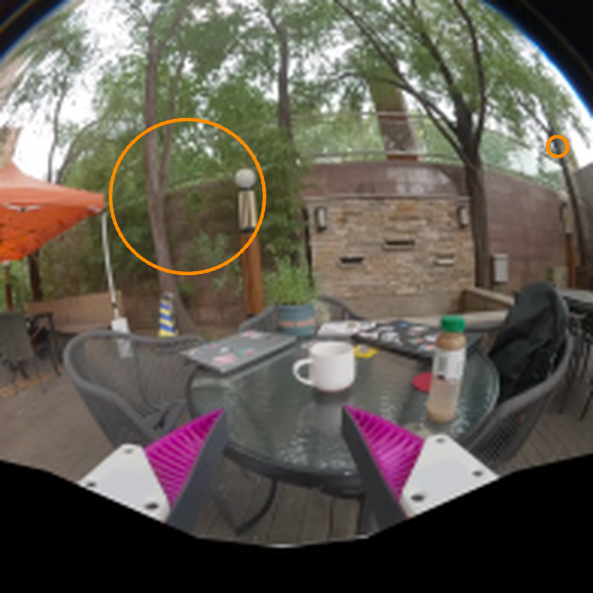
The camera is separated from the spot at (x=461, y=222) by 11 ft.
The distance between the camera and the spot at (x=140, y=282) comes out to 12 ft.
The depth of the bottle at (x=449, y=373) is 1 ft.
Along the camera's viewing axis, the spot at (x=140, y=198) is 10 ft out.
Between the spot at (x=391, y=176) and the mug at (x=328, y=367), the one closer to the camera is the mug at (x=328, y=367).
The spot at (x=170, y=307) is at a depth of 11 ft.
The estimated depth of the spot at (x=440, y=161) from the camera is 11 ft.
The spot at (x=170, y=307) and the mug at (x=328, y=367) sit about 11 ft from each other.
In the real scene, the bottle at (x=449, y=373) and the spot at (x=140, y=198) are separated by 13 ft, point to point.
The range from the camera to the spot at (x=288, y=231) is 10 ft.
